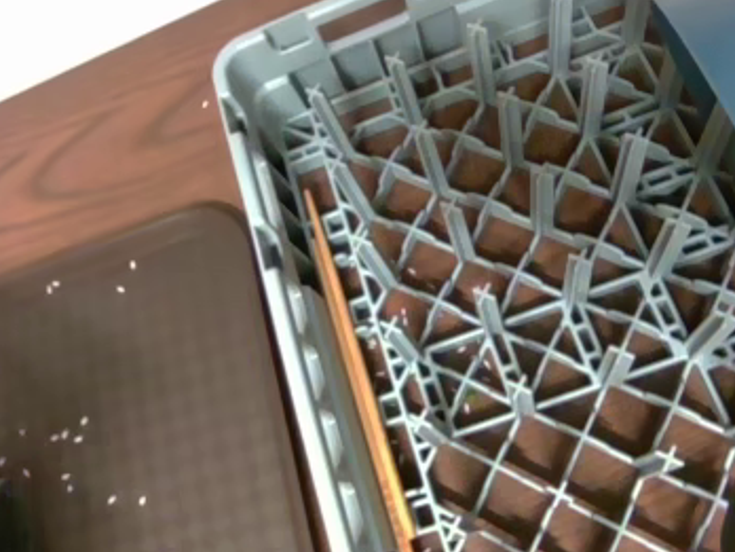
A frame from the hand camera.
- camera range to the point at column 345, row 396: 41.5 cm
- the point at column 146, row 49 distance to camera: 59.6 cm
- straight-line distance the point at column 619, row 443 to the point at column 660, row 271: 10.4 cm
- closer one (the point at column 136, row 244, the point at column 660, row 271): the point at column 660, row 271
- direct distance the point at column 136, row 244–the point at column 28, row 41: 20.6 cm
